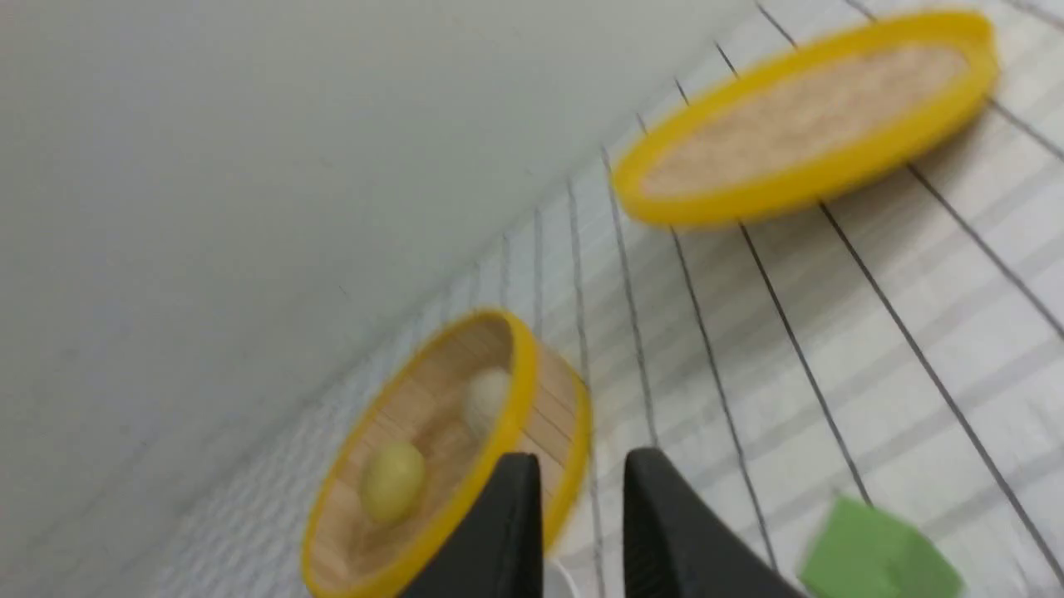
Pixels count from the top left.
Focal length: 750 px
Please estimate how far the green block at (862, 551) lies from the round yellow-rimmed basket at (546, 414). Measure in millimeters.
approximately 231 millimeters

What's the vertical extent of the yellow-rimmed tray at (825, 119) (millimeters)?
approximately 87 millimeters

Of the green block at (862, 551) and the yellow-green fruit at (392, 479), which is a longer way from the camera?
the yellow-green fruit

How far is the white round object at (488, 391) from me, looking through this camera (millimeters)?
approximately 469 millimeters

